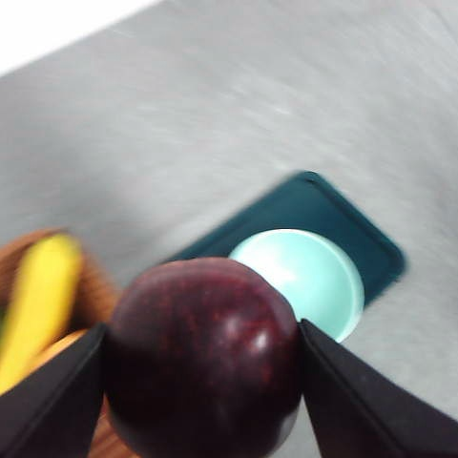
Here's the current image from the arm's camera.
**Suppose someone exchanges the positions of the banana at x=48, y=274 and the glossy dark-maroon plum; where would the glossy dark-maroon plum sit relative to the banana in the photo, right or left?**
Left

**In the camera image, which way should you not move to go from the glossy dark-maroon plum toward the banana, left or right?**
Right

